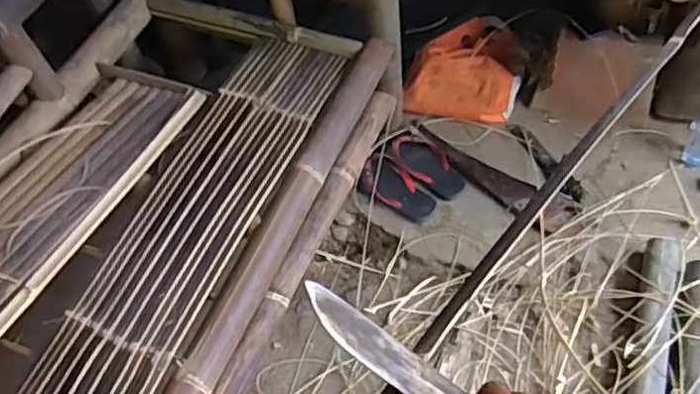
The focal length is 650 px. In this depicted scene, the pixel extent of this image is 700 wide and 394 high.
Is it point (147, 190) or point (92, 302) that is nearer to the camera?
point (92, 302)

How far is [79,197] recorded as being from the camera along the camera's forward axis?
1267 millimetres

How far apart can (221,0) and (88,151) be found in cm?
60.8

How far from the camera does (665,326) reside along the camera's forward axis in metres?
1.229

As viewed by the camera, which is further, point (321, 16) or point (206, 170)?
point (321, 16)

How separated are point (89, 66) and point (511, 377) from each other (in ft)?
3.617

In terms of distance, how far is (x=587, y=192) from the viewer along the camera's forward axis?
1.472 meters

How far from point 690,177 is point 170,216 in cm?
114.8

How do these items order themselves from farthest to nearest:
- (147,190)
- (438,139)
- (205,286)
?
(438,139) → (147,190) → (205,286)

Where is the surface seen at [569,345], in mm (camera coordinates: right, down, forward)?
(458, 310, 1295)

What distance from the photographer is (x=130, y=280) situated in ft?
3.829

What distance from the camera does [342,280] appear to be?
149.1 cm

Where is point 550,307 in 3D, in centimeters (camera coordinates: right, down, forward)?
(43.0, 23.6, 133.9)

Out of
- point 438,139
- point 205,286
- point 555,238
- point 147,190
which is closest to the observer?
point 205,286

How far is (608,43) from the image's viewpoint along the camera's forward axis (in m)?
1.408

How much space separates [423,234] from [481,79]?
41.5cm

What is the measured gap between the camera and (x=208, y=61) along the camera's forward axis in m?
1.790

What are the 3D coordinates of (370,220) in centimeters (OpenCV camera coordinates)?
(5.1, 5.8, 150.9)

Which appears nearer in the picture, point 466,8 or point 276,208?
point 276,208

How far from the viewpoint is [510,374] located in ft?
4.302

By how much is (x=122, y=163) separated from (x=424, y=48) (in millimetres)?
784

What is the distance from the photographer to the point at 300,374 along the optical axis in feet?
4.491

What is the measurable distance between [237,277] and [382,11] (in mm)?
602
